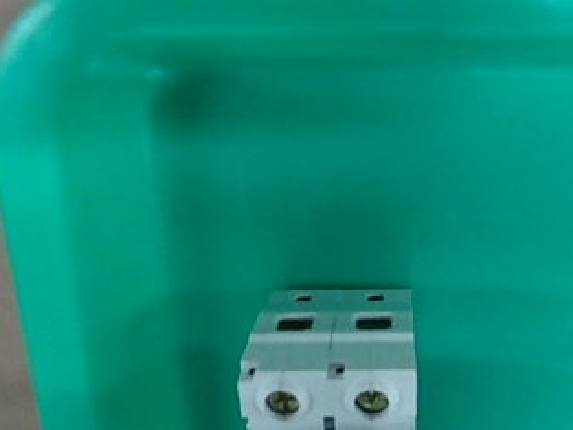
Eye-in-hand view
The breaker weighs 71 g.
Out of the breaker at (329, 383) and the point at (258, 192), which is closer in? the breaker at (329, 383)
quick q: the point at (272, 210) under 420 millimetres from the cam? (Y/N) Y
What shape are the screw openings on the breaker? The screw openings are round.
Camera distance of the point at (267, 54)? 159 millimetres
distance from camera to the point at (254, 57)? 162 millimetres
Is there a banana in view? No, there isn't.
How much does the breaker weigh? 71 g
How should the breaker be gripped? Grip it firmly by its flat sides and keep clear of the screws.
